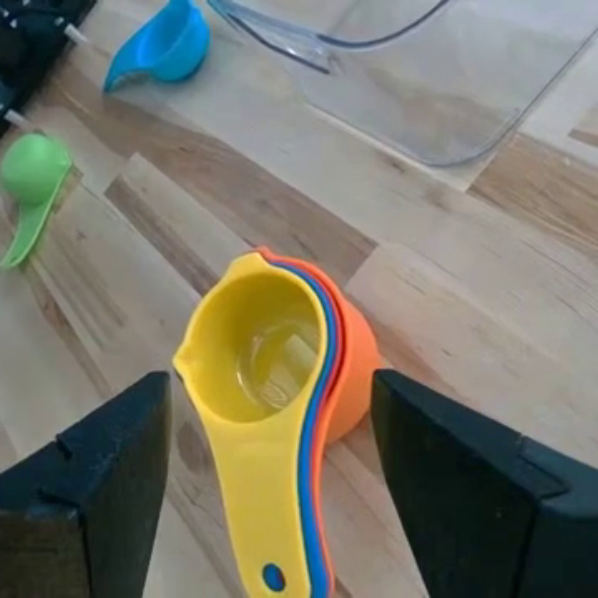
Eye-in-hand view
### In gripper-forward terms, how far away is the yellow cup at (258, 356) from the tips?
14.9 centimeters

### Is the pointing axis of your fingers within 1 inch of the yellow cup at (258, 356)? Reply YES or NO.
NO

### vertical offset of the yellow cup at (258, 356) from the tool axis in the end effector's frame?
6.6 centimeters down

